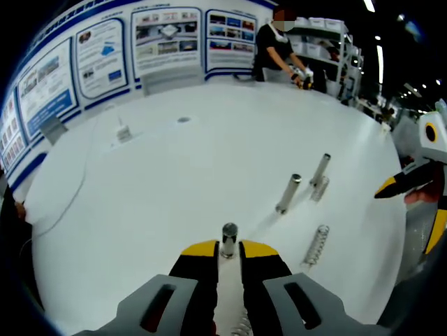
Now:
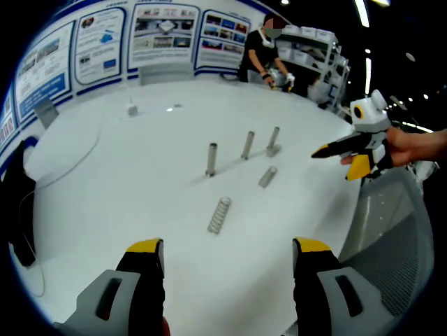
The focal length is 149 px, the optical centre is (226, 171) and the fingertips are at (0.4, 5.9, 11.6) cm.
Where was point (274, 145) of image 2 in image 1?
[321, 180]
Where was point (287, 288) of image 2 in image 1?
out of view
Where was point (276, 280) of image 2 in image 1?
out of view
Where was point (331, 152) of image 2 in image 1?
[398, 188]
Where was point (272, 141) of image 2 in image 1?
[318, 175]
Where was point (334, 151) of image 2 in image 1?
[401, 187]
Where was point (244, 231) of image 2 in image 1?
out of view
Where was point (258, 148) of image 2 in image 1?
[299, 190]
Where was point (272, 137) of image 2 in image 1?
[318, 170]
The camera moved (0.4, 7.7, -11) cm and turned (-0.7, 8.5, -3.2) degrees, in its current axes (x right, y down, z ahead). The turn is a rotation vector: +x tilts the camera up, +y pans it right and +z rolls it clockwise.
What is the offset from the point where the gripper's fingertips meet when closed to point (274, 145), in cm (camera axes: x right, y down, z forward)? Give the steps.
Match in image 1: (321, 180)
Lens distortion: too large to triangulate
Estimated depth ≈ 33.0 cm
Right of the camera ≈ 11.2 cm
Down from the camera ≈ -6.1 cm
From the fingertips = (right, down, depth) − fingertips = (11.2, -6.1, 33.0) − (0.4, 5.9, 11.6) = (10.8, -12.0, 21.4) cm
Between the fingers? no
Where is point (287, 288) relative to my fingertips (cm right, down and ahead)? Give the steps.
Match in image 1: out of view, so can't triangulate
Estimated depth ≈ 12.2 cm
Right of the camera ≈ 7.2 cm
Down from the camera ≈ 13.7 cm
From the fingertips = (right, down, depth) − fingertips = (7.2, 13.7, 12.2) − (0.4, 5.9, 11.6) = (6.8, 7.8, 0.6) cm
Between the fingers? no
